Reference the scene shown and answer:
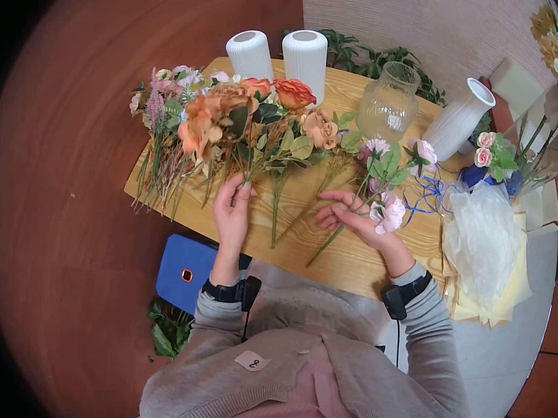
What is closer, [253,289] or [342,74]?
[253,289]

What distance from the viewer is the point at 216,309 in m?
0.345

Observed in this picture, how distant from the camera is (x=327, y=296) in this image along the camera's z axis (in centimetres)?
54.8

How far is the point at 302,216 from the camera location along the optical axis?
42.8cm

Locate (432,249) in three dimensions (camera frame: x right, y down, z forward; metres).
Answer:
(0.331, 0.091, 0.372)

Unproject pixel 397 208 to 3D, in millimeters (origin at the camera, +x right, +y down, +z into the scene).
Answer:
(181, -1, 294)

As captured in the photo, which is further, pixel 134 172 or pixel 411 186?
pixel 134 172

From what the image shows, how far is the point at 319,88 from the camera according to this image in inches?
17.88

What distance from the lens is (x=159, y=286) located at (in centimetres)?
74.7

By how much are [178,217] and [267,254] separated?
0.794ft

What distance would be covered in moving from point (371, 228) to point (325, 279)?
140 mm

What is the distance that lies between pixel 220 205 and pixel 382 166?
0.280m

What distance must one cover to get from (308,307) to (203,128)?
51.0 cm

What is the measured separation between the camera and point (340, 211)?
353 millimetres

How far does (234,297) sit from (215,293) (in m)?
0.040

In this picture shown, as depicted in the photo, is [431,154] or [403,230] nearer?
[431,154]

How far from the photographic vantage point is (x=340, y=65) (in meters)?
1.410

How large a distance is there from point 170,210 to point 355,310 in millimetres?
553

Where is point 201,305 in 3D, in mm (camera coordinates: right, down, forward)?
(-150, 176, 353)

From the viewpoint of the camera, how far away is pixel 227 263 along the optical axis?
1.161 ft

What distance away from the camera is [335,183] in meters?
0.449

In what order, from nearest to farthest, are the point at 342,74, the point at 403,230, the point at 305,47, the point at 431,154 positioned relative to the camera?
the point at 431,154 → the point at 305,47 → the point at 403,230 → the point at 342,74

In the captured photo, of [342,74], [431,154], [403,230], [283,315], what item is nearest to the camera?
[431,154]
